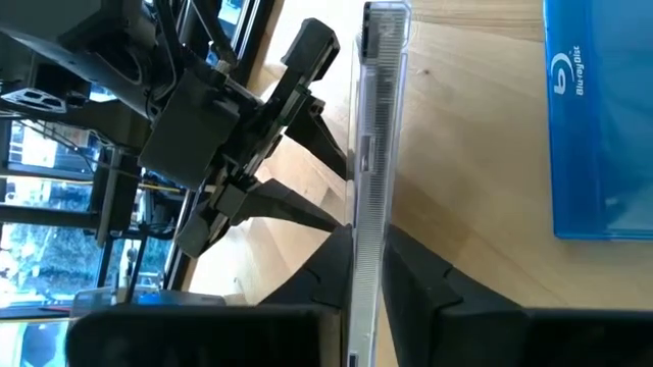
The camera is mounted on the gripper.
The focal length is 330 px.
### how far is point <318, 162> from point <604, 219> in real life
22.0 cm

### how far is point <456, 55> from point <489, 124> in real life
5.3 cm

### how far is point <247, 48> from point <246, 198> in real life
33.8 cm

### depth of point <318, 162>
30.7 cm

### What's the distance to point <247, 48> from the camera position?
48.3 cm

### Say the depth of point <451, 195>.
18.7 cm

